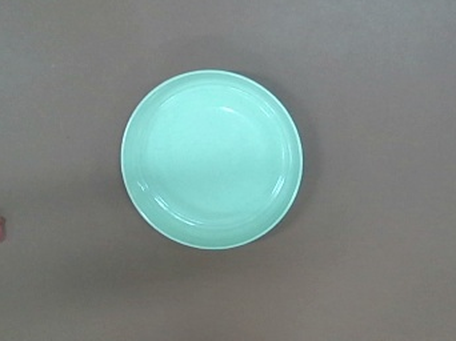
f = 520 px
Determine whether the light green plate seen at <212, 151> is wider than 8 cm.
Yep.
